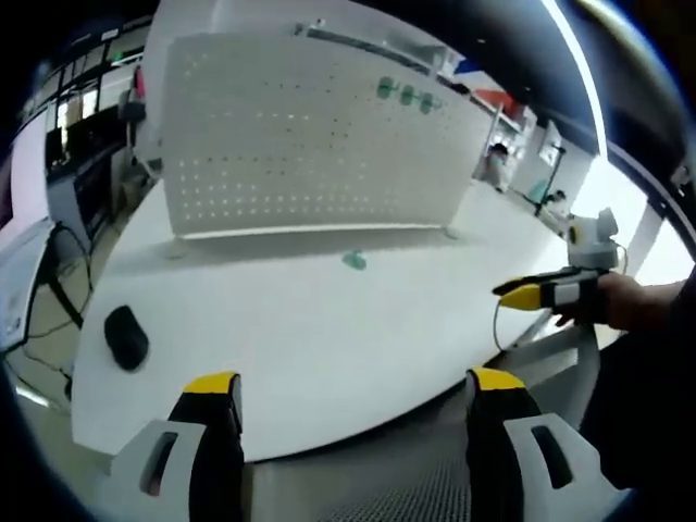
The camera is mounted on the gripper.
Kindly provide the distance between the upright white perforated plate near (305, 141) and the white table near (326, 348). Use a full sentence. The straight-line distance between the upright white perforated plate near (305, 141) and the white table near (326, 348) is 32.3cm.
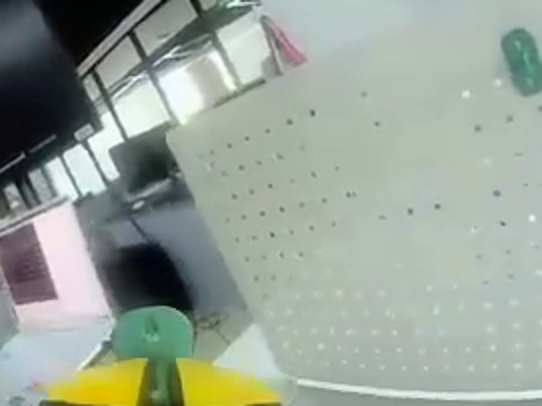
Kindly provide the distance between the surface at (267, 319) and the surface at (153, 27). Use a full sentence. The straight-line distance between the surface at (267, 319) and the surface at (153, 27) is 452.4cm.
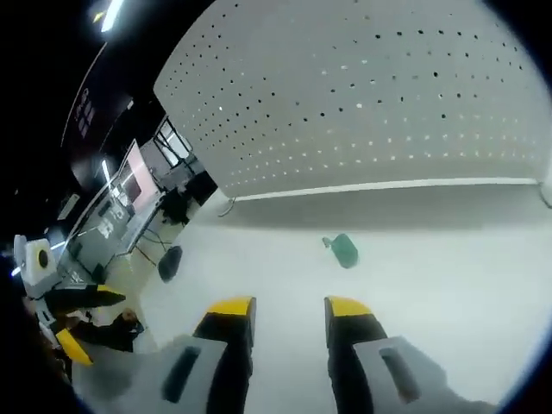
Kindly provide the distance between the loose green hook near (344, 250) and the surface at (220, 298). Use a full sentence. The straight-line distance between the loose green hook near (344, 250) and the surface at (220, 298) is 18.6cm.
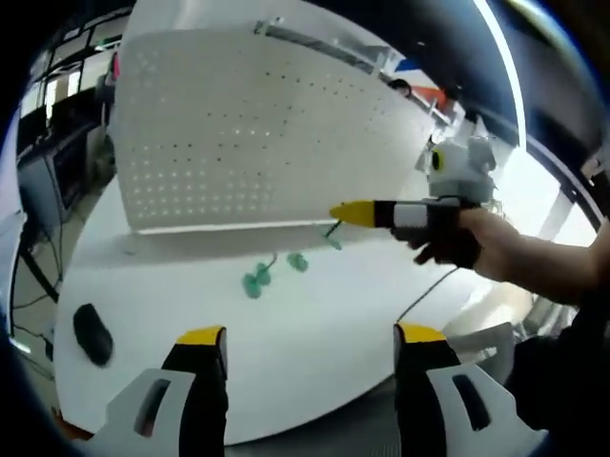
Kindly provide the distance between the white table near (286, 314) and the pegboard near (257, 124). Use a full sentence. The straight-line distance between the white table near (286, 314) and the pegboard near (257, 124) is 30.7cm.
